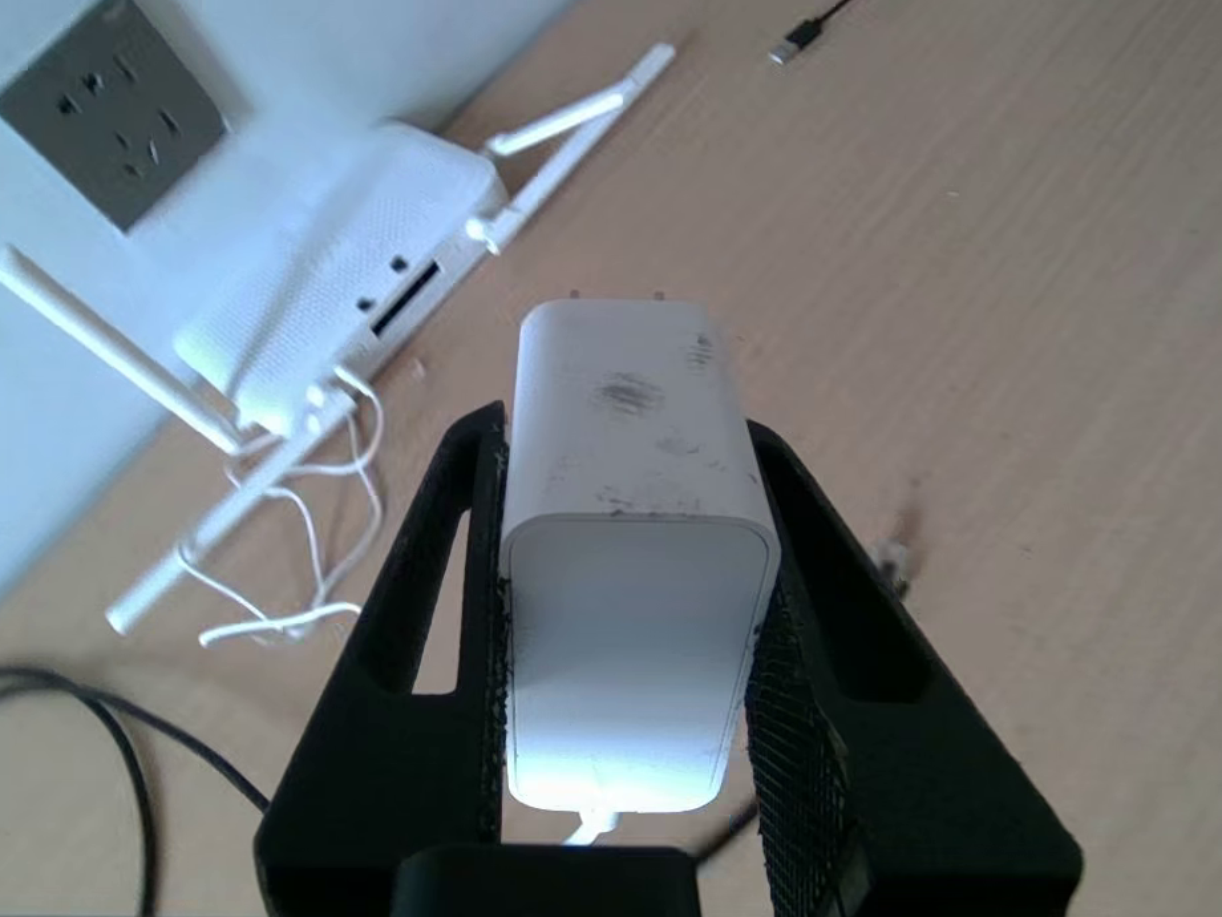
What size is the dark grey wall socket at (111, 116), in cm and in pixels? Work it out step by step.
Actual size ≈ 8.4 cm
Endpoints: (56, 168), (177, 56)
Size in the image = √((177 − 56)² + (168 − 56)²) = 165 px
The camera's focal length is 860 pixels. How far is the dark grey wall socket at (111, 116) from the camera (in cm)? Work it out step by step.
Distance from the camera = focal length × actual size / size in the image = 860 × 8.4 / 165 = 43.8 cm
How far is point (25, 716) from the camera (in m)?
0.467
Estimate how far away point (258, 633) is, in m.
0.437
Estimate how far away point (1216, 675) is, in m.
0.282
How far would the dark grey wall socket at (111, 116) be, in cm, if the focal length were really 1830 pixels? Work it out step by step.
Distance from the camera = focal length × actual size / size in the image = 1830 × 8.4 / 165 = 93.2 cm
